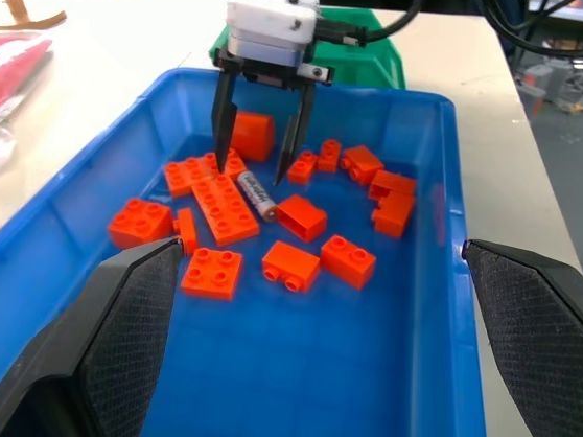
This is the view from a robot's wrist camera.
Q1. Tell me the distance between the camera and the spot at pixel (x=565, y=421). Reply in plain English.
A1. Looks like 2.5in.

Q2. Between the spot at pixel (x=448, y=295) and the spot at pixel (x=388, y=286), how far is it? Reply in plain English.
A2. ~2.7in

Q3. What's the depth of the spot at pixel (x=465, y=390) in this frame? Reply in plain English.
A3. It's about 5.8in away.

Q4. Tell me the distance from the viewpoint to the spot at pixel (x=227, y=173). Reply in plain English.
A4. Its depth is about 12.5in.

